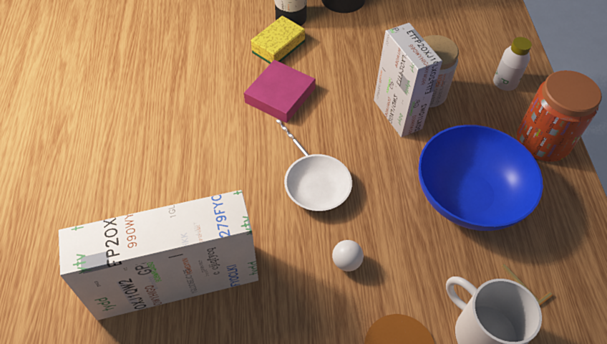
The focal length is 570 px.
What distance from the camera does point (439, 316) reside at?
2.515ft

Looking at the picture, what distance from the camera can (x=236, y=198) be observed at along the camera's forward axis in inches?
27.46

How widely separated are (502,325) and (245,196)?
0.405m

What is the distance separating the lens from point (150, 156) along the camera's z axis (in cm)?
90.9

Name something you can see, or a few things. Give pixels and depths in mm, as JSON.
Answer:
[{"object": "bowl", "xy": [318, 182], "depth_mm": 880}, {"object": "jar", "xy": [559, 115], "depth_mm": 827}, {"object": "box", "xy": [159, 255], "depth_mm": 662}]

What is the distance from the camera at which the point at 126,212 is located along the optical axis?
2.791 ft

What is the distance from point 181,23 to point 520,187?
2.209 feet

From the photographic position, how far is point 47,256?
809 millimetres

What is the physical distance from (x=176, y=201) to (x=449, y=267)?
0.411 meters

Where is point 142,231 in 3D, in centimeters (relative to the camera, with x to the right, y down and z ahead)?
(-18.9, 6.9, 67.1)

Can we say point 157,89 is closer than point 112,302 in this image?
No

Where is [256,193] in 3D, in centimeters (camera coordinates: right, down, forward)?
(-7.2, 3.2, 87.3)

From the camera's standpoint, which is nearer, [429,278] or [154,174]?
[429,278]

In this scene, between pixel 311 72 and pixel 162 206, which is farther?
pixel 311 72

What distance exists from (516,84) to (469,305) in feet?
1.510

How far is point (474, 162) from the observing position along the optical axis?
2.949ft

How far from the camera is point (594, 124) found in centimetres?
192.8

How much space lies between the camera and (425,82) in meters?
0.841
